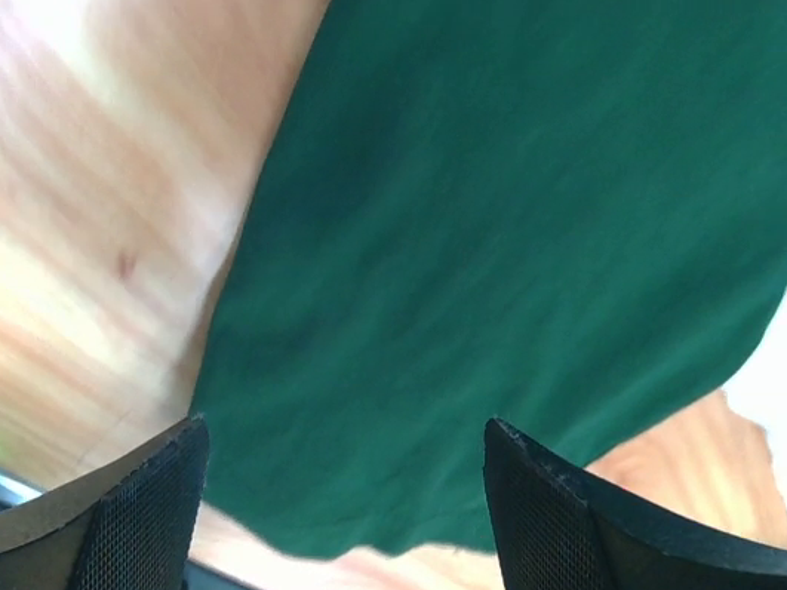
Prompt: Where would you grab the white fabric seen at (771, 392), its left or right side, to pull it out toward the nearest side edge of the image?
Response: Right.

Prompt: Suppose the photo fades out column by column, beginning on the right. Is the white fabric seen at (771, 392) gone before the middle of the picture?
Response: Yes.

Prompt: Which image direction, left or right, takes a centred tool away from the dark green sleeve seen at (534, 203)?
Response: Left.

